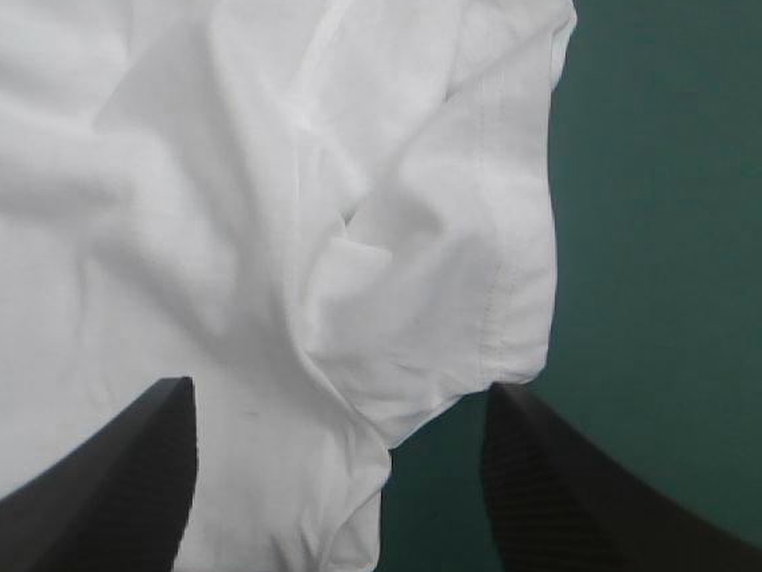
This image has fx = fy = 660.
(1) Is the bare cover at <441, 258> sitting left or right of the fingertips?
Solution: right
(2) how far till the fingertips are even with the bare cover at <441, 258>
In inches, please. Number only.
Solution: 4.3
